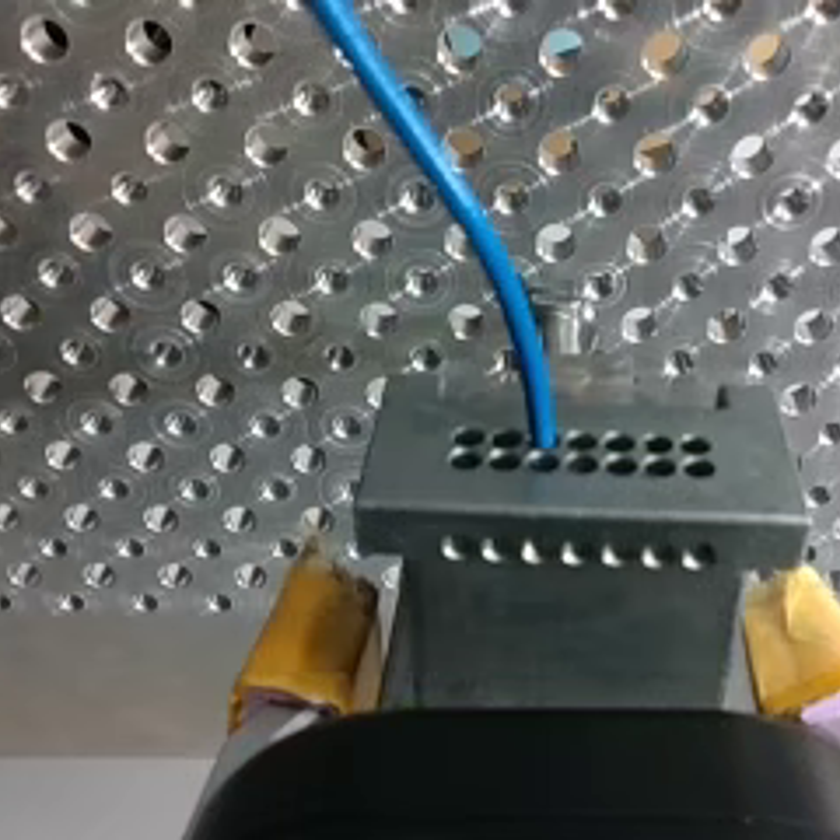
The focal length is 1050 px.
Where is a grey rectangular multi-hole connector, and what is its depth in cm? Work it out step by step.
Pixel: (663, 488)
Endpoints: (366, 469), (796, 479)
Span in the image = sqrt((796 - 366)**2 + (479 - 469)**2) = 430 px
Physical span ~ 5.1 cm
Depth = focal length * physical span / span in the image = 1050 * 5.1 / 430 = 12.5 cm
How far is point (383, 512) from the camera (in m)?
0.120
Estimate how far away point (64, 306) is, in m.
0.241
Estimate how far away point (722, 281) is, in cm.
23.9
